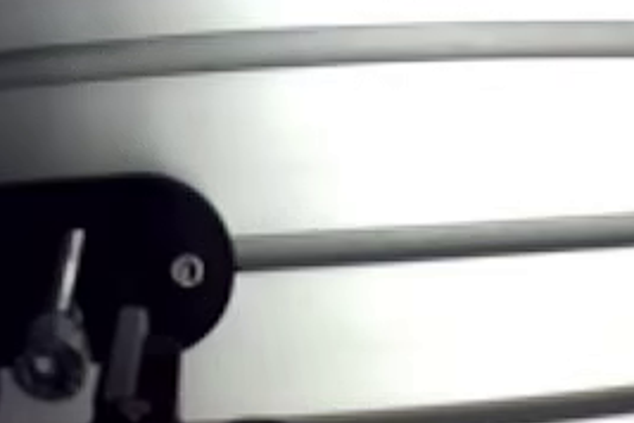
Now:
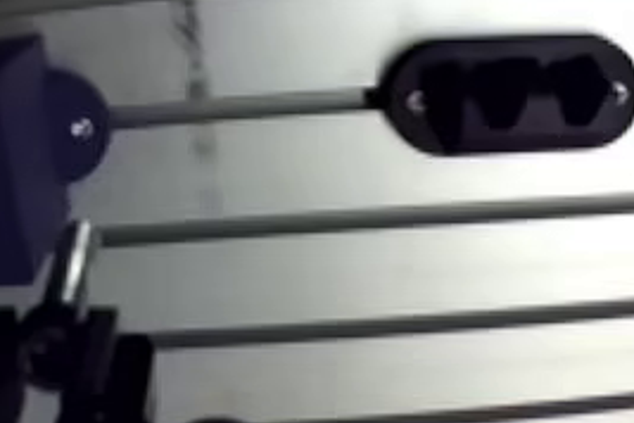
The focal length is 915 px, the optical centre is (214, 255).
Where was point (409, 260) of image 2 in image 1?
out of view
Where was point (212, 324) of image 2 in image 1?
out of view
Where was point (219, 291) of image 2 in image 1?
out of view
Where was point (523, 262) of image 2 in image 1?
out of view
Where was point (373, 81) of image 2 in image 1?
out of view
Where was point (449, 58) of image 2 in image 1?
out of view
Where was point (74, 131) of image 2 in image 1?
out of view
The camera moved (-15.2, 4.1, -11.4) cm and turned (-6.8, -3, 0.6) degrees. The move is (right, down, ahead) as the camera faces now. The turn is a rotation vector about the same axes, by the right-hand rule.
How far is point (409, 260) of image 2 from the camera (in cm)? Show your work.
Match in image 1: out of view, so can't triangulate
Depth by eye ≈ 37.3 cm
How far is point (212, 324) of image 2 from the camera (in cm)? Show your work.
Match in image 1: out of view, so can't triangulate
Depth by eye ≈ 39.0 cm
